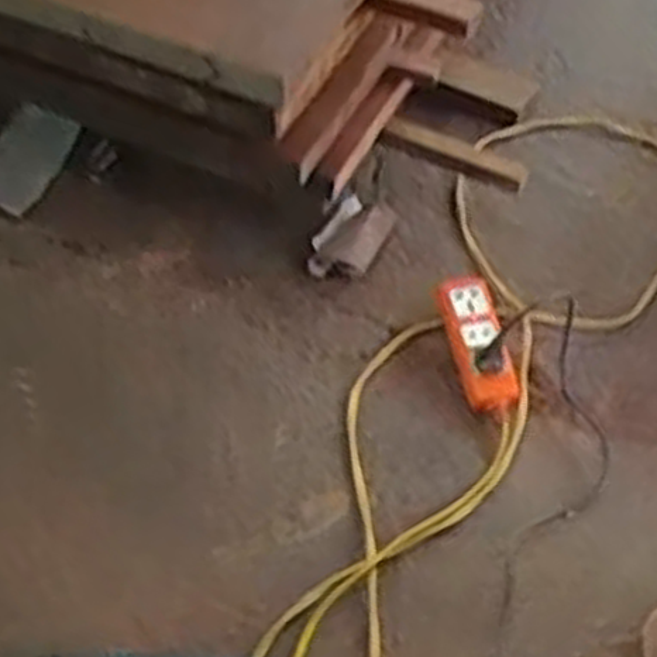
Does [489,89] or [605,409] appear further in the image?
[489,89]

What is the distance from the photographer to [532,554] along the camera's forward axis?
1.087 metres

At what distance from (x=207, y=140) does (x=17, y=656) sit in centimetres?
58.9

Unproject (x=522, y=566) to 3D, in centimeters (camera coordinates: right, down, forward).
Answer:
(19.1, 23.4, 107.8)

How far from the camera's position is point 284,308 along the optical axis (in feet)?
4.187

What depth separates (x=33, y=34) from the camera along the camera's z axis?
3.909 feet

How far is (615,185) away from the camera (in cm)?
140.8

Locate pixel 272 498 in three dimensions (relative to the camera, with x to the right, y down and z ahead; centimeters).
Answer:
(-5.7, 17.5, 111.9)

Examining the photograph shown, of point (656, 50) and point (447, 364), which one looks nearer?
point (447, 364)

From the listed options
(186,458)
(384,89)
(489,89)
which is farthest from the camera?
(489,89)

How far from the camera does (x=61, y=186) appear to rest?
1372mm

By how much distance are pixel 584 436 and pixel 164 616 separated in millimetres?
488

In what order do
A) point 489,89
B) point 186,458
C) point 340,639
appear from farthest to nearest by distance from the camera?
point 489,89
point 186,458
point 340,639

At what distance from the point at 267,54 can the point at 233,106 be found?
7.5cm

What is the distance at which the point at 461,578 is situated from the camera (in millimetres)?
1063

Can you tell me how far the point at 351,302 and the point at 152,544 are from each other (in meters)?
0.379

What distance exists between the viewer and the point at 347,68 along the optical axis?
4.052 ft

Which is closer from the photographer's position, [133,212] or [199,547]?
[199,547]

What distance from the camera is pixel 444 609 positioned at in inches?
41.00

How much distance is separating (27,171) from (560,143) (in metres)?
0.695

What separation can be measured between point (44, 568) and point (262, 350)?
0.346m

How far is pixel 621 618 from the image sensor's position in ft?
3.435

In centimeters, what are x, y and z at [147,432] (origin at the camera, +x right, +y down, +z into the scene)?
(-19.5, 11.2, 117.0)
